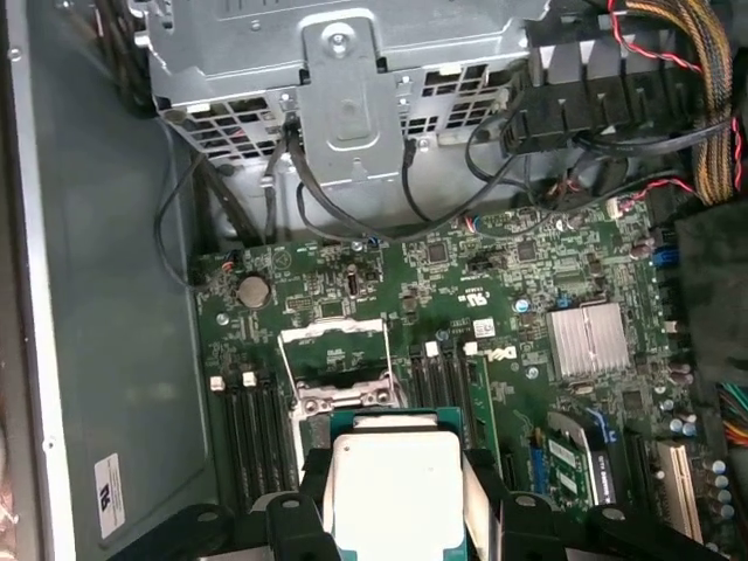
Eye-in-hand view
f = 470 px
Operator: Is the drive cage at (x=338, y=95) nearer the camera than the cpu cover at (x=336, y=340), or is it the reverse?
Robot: The drive cage
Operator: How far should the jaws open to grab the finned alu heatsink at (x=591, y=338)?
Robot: Around 4.6cm
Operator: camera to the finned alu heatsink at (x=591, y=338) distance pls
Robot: Around 29.1cm
